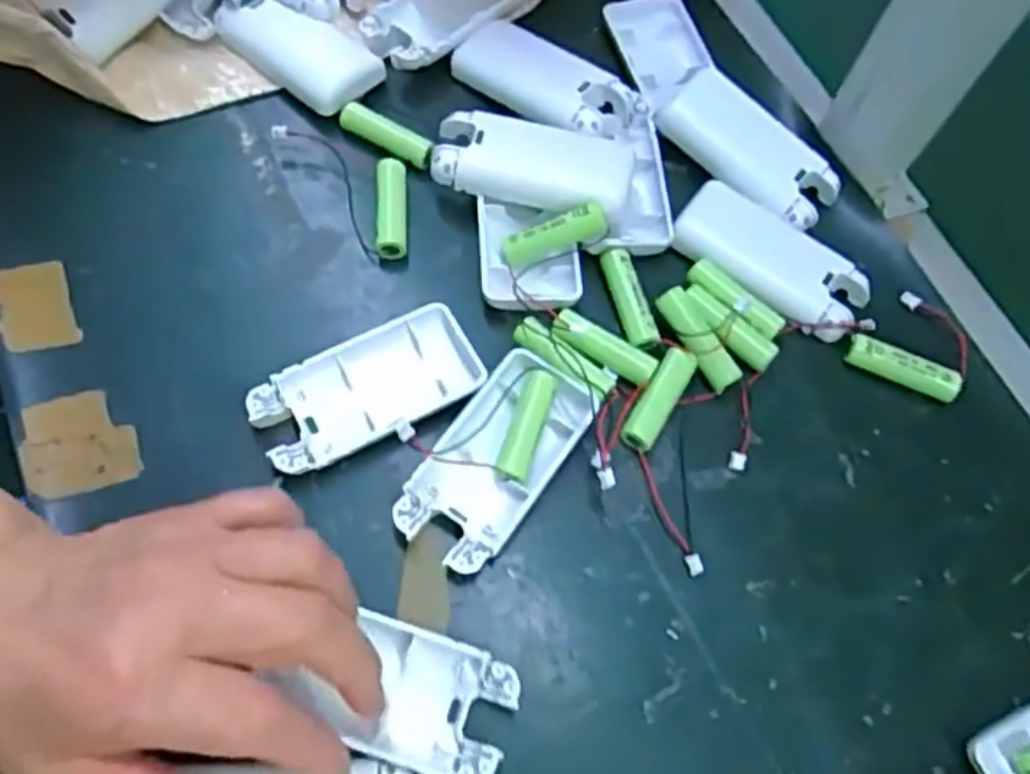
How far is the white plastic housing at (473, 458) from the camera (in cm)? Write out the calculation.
Edge pixels: (578, 380), (443, 563)
Actual size ≈ 9.4 cm
Size in pixels = √((578 - 443)² + (563 - 380)²) = 227 px
Focal length ≈ 830 px
Depth = focal length · actual size / size in pixels = 830 · 9.4 / 227 = 34.4 cm
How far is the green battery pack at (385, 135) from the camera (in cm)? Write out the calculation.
Edge pixels: (341, 110), (429, 156)
Actual size ≈ 5.0 cm
Size in pixels = √((429 - 341)² + (156 - 110)²) = 99 px
Depth = focal length · actual size / size in pixels = 830 · 5.0 / 99 = 41.9 cm
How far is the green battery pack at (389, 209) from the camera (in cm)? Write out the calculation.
Edge pixels: (392, 157), (391, 260)
Actual size ≈ 4.9 cm
Size in pixels = √((392 - 391)² + (260 - 157)²) = 103 px
Depth = focal length · actual size / size in pixels = 830 · 4.9 / 103 = 39.5 cm
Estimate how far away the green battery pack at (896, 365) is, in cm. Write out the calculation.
Edge pixels: (850, 345), (961, 390)
Actual size ≈ 5.5 cm
Size in pixels = √((961 - 850)² + (390 - 345)²) = 120 px
Depth = focal length · actual size / size in pixels = 830 · 5.5 / 120 = 38.0 cm
